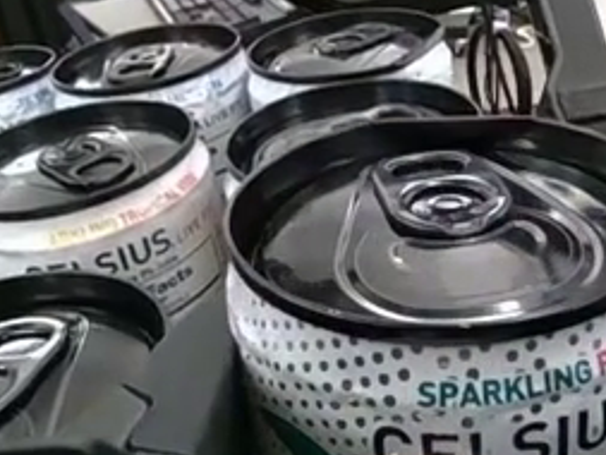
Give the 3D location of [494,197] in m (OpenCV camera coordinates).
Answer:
(0.023, -0.004, 0.093)

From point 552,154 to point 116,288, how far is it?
3.33 inches

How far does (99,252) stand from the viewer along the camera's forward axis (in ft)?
0.508

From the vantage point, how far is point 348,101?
0.178 m

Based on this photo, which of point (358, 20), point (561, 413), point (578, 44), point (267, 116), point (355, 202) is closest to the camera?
point (561, 413)

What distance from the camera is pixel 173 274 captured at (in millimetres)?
164

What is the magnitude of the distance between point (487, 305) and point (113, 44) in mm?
189

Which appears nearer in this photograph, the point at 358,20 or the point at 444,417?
the point at 444,417

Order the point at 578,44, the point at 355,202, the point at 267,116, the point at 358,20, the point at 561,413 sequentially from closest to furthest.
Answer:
the point at 561,413 → the point at 355,202 → the point at 267,116 → the point at 358,20 → the point at 578,44

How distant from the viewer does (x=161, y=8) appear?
115.6 cm

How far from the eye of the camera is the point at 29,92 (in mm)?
223

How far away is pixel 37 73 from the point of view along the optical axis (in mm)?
227

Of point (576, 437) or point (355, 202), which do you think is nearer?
point (576, 437)

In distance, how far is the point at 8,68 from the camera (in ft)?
0.790

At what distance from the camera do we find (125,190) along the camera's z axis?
0.155m

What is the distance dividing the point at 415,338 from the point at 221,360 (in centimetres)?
2.2

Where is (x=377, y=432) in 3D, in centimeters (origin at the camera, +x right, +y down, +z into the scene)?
(0.8, 2.0, 7.8)

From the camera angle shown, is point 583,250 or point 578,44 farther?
point 578,44

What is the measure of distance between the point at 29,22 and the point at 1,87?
0.908 feet

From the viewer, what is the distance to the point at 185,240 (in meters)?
0.165

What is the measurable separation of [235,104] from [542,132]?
4.73 inches

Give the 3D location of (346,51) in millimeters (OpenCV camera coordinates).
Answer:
(12, -46, 203)

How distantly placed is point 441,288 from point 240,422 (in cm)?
2.6
